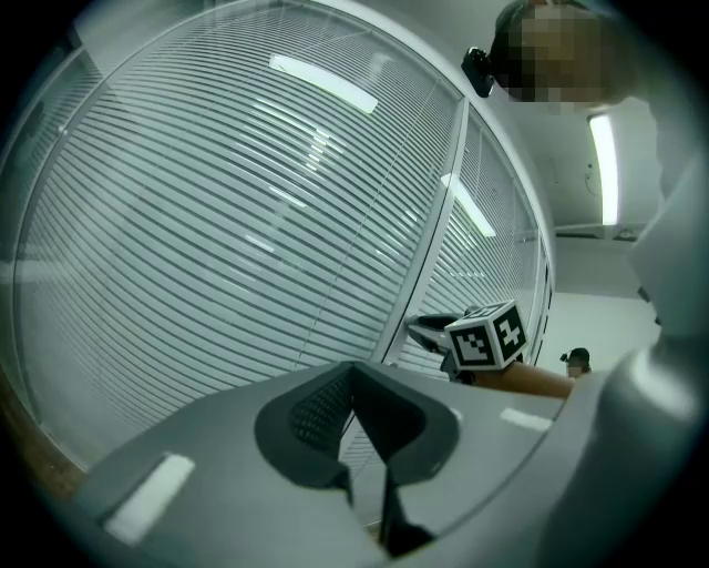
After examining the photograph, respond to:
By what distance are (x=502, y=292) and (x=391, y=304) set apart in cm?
61.9

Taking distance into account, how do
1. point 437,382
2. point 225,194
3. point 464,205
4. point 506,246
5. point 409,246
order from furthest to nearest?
point 506,246 > point 464,205 > point 409,246 > point 225,194 > point 437,382

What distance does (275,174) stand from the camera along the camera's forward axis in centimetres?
24.7

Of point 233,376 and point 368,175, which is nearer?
point 233,376

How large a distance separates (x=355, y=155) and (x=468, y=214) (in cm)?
40.9

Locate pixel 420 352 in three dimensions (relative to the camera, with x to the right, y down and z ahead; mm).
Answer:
(171, 180, 401)

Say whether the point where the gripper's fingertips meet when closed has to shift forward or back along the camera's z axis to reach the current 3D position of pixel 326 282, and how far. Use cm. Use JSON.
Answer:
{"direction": "forward", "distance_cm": 18.7}

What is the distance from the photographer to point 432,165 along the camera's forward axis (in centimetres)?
39.7

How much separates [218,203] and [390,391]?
0.33 m

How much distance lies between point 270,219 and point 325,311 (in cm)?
18.5

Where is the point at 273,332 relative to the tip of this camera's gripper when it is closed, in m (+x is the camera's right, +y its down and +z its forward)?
(-0.146, 0.029, 0.150)

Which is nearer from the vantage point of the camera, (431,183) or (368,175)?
(368,175)

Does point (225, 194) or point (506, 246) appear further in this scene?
point (506, 246)

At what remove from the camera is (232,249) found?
0.748 feet

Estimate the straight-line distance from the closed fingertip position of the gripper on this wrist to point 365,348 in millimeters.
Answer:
241

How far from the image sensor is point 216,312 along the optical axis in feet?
0.72

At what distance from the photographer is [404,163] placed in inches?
14.07

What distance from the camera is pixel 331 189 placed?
11.48 inches

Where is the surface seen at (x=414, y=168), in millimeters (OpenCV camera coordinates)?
(156, -300, 371)

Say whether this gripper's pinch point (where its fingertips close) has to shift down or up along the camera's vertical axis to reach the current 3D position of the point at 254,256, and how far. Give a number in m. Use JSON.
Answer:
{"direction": "up", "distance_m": 0.096}

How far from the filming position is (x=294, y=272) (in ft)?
0.89

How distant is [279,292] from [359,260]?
0.16 meters

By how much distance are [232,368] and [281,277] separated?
182 millimetres

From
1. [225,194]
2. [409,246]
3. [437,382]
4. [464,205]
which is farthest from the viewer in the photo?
[464,205]

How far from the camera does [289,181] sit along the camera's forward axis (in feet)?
0.85

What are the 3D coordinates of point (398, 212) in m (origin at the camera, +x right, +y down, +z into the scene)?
(0.099, -0.161, 0.355)

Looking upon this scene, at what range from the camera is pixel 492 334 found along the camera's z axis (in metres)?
0.15
